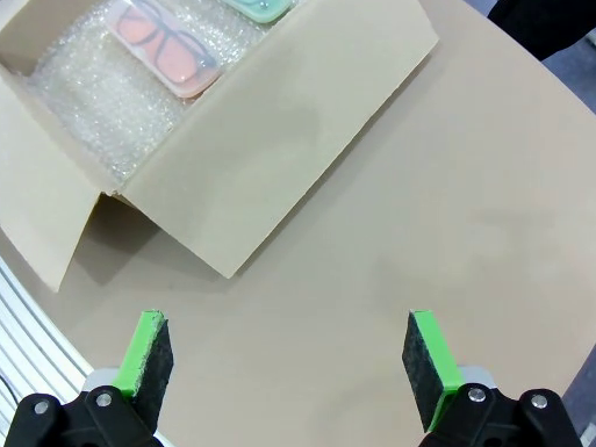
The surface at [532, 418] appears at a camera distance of 8.3 cm.
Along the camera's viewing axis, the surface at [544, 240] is 40.0 cm out.
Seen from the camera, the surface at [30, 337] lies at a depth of 45.4 cm.
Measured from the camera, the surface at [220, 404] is 37.5 cm away.
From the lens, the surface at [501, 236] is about 40.1 cm away.
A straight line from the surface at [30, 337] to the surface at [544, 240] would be 62.9 cm long.
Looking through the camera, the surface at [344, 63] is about 36.4 cm away.
